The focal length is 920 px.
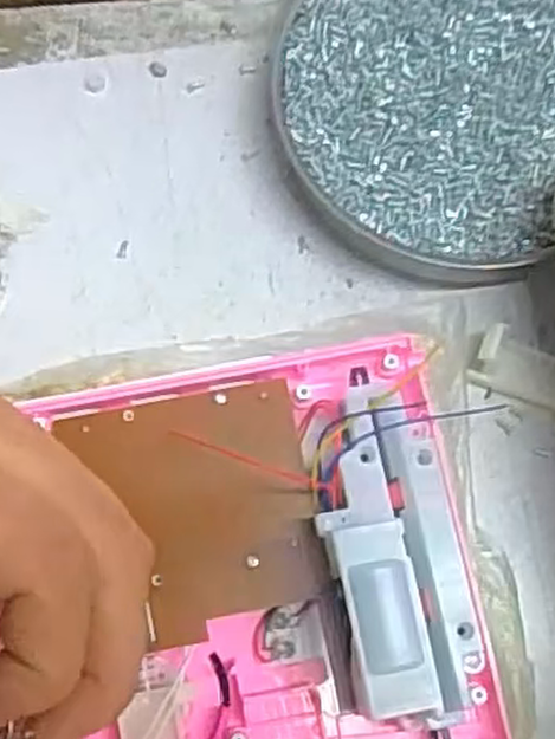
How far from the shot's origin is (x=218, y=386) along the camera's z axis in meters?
0.280

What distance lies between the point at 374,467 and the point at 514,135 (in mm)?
145

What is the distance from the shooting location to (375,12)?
0.347 m

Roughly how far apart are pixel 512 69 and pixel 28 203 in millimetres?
181

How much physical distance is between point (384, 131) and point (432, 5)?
0.052 m

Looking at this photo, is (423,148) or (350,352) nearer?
(350,352)

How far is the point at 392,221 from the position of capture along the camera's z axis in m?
0.328

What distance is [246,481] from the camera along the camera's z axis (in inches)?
10.75

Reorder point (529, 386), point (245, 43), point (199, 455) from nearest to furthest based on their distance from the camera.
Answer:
point (199, 455), point (529, 386), point (245, 43)

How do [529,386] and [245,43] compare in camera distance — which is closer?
[529,386]

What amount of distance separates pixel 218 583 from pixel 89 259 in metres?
0.135

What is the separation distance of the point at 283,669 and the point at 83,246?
0.169 metres

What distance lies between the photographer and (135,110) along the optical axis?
357 mm

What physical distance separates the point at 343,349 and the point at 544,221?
0.091 metres

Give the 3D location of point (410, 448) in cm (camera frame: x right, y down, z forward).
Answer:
(3.8, 2.3, 26.3)

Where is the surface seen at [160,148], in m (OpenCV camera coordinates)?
(-0.044, -0.082, 0.350)

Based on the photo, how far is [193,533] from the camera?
0.268 metres

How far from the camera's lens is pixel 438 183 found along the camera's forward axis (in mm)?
332

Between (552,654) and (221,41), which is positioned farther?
(221,41)

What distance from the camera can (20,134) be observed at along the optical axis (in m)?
0.351

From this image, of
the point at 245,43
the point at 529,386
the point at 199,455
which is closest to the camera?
the point at 199,455

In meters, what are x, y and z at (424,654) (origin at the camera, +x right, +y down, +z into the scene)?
(0.038, 0.074, 0.232)

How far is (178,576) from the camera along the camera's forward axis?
26.4cm
